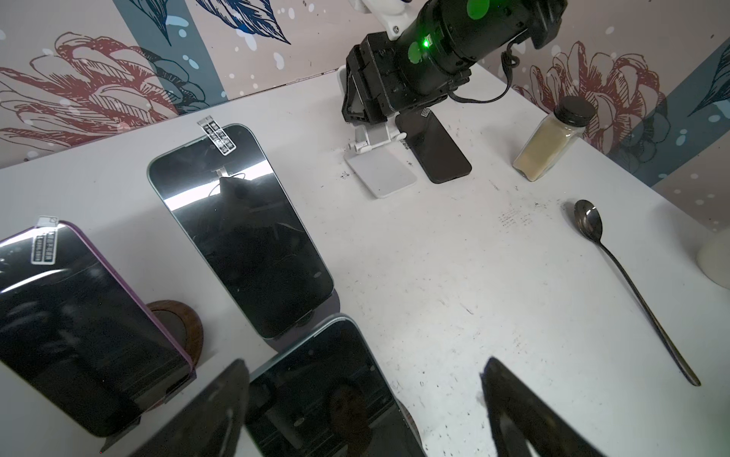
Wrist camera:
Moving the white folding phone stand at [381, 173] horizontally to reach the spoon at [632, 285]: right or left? right
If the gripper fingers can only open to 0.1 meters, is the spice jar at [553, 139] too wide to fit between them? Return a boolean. False
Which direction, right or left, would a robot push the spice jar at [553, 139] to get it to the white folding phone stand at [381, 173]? left
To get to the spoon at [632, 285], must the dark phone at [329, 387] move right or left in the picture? right
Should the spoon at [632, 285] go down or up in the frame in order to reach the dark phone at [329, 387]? down
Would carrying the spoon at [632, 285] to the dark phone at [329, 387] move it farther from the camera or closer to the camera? closer
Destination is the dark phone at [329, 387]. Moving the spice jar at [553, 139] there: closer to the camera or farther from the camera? closer
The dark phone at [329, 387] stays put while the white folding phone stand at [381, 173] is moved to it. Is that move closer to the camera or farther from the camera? closer
